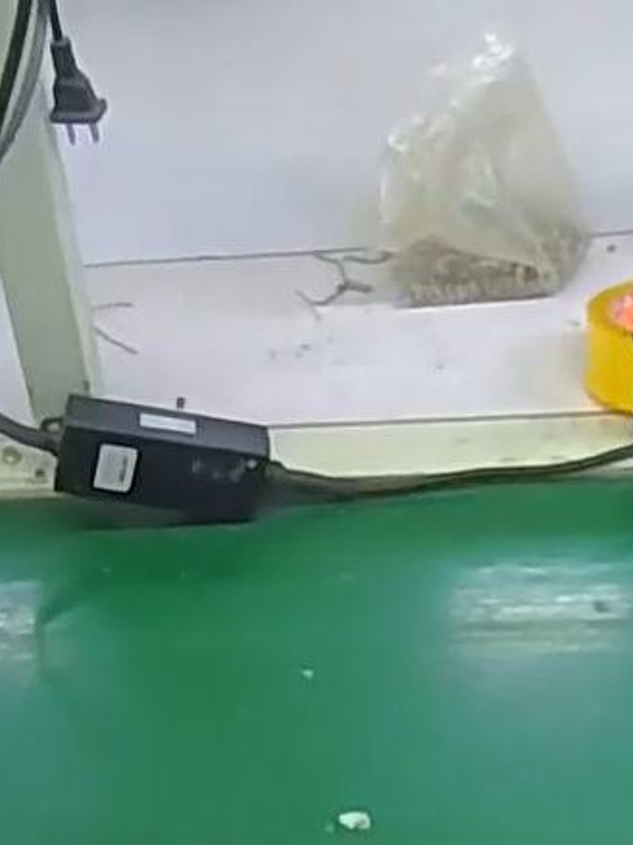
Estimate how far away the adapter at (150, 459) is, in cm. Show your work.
Endpoints: (58, 442), (268, 481)
Actual size ≈ 11.9 cm
Size in pixels = √((268 - 58)² + (481 - 442)²) = 214 px
Focal length ≈ 1150 px
Depth = focal length · actual size / size in pixels = 1150 · 11.9 / 214 = 63.9 cm
